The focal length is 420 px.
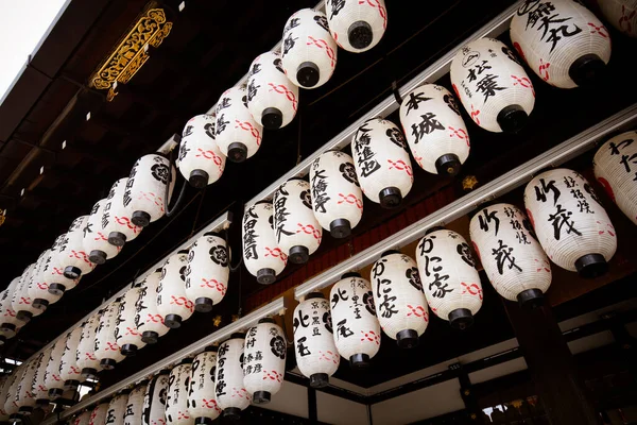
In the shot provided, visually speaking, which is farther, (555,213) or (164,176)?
(164,176)

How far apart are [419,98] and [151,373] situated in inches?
186

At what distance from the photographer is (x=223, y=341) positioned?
4.65 m

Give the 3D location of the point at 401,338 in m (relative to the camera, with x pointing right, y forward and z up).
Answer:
(0.59, 2.94, -0.89)

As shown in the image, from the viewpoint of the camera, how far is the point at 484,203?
317 centimetres

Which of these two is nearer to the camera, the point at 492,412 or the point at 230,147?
the point at 230,147

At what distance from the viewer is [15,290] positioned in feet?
22.5

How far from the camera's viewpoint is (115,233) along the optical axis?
4621mm

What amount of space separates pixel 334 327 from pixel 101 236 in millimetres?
3190

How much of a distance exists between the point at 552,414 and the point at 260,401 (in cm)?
227

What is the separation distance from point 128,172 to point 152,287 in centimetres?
208

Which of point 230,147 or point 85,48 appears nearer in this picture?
point 230,147

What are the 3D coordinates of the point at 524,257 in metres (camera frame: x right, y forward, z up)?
(1.31, 2.65, -0.29)

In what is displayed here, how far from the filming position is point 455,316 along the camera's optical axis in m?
2.74

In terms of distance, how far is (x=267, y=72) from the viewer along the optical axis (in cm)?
357

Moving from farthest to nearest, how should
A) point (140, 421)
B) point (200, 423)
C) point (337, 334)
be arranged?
point (140, 421)
point (200, 423)
point (337, 334)

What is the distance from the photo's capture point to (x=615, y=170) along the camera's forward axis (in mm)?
2541

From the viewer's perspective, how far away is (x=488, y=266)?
9.09ft

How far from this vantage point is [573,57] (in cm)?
242

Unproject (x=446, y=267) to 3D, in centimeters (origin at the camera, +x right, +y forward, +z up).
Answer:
(89, 290, -38)

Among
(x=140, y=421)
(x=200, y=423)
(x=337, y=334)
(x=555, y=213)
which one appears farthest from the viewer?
(x=140, y=421)

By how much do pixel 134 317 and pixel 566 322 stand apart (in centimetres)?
565

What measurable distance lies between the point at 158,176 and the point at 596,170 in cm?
415
